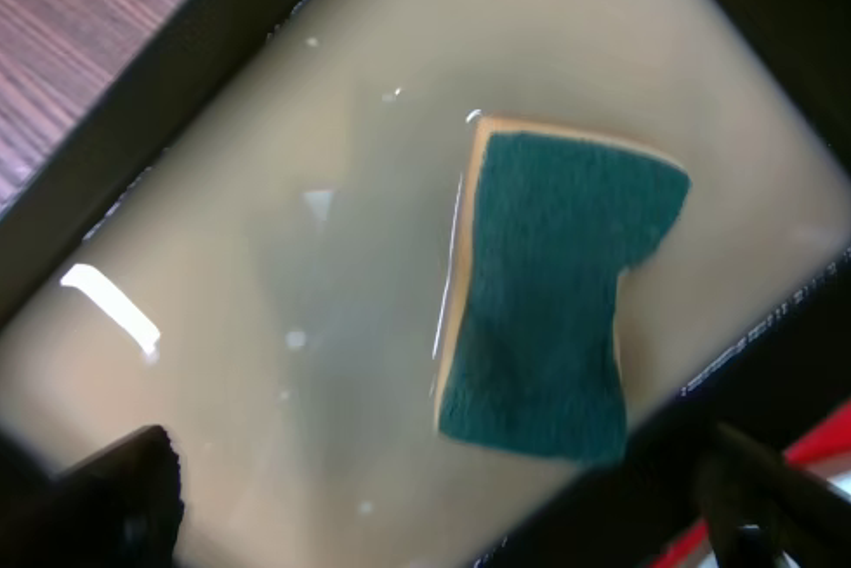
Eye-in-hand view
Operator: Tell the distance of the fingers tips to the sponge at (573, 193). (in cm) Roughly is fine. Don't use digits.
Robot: Eight centimetres.
